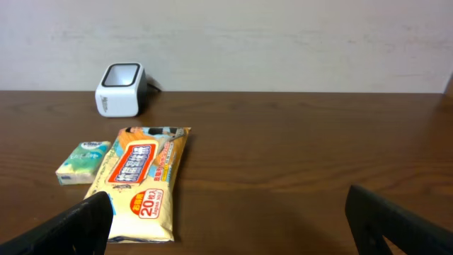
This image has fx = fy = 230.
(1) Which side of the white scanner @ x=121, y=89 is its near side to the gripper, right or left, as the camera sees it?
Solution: right
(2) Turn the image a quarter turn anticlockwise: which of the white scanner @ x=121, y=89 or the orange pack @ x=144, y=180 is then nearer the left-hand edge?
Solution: the white scanner
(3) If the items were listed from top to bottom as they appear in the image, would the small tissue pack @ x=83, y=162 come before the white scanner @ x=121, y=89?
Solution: no
